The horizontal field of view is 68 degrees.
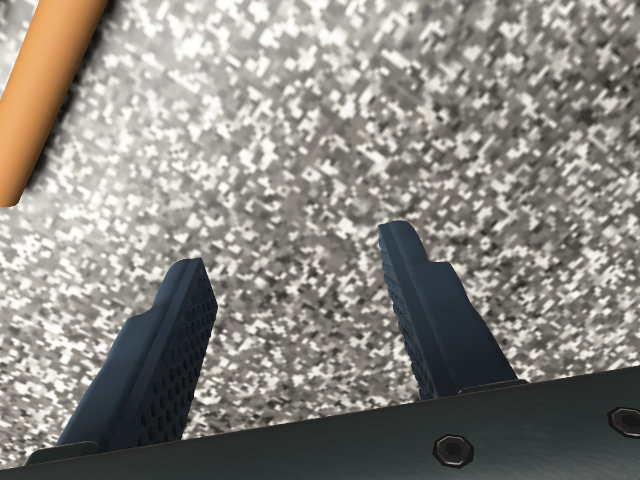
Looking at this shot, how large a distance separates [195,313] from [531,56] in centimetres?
21.4

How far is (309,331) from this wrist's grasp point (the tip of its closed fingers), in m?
0.17

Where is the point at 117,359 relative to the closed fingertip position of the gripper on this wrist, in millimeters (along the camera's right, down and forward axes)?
(-38, 18, -45)

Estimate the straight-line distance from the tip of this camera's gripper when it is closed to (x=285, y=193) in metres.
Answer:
0.12

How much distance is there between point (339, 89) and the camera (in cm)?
24.6

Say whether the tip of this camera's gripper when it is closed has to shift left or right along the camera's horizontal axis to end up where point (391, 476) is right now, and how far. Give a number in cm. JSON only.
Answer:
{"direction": "right", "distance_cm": 1.6}

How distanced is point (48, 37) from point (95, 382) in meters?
0.18

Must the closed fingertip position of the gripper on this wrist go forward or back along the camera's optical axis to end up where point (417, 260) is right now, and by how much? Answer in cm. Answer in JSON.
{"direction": "back", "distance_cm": 3.1}

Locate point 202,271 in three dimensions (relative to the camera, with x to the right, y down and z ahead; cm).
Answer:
(-3.6, 1.0, 14.5)

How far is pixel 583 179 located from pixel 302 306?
0.603ft

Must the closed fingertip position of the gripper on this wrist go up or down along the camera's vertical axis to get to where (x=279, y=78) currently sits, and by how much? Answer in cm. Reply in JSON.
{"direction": "up", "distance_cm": 9.2}

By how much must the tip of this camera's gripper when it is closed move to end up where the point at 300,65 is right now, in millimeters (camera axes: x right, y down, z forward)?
(-2, -97, 88)

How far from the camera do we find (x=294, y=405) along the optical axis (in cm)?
34.3

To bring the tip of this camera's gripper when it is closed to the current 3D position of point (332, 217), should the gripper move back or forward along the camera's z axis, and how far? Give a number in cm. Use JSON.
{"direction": "forward", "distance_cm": 12.6}

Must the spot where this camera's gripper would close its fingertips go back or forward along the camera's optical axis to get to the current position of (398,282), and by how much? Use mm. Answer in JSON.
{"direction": "back", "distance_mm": 37}

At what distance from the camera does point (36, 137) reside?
0.768 ft

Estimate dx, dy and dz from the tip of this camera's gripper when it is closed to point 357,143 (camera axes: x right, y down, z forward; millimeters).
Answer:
(29, -62, 107)

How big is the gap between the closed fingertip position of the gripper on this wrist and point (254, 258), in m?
0.14

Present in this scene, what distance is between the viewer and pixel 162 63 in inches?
9.37

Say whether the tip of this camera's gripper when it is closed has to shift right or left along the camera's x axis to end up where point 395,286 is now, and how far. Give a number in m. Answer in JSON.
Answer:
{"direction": "right", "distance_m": 0.027}
